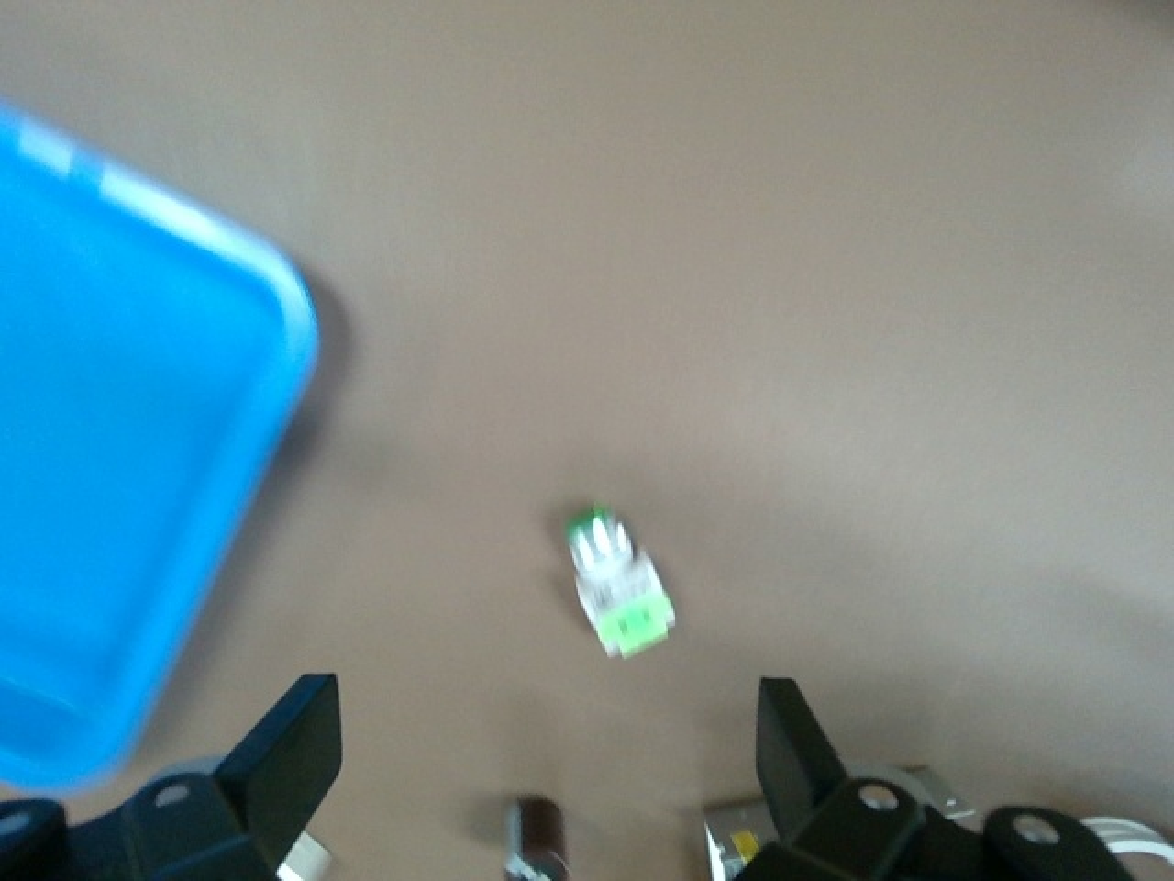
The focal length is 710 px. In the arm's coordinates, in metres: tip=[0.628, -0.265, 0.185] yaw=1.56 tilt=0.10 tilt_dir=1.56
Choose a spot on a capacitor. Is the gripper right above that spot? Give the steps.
Capacitor: at (536, 836)
Going straight down, the gripper lands at: (534, 542)
Gap right in the image ≈ -0.003 m
Gap up in the image ≈ -0.138 m
Image right, in the arm's axes = (cos(yaw), sin(yaw)) = (cos(1.56), sin(1.56)) = (0.011, 1.000)
Image up, in the arm's axes = (-sin(yaw), cos(yaw)) = (-1.000, 0.011)
Move = gap right · image right + gap up · image up = -0.003 · (0.011, 1.000) + (-0.138) · (-1.000, 0.011) = (0.138, -0.005) m
New position = tip + move = (0.628, -0.265) + (0.138, -0.005) = (0.766, -0.270) m
Length of the move = √(0.138² + (-0.005)²) = 0.138 m
Lined up (within 0.02 m)? 0.138 ≥ 0.02, so no
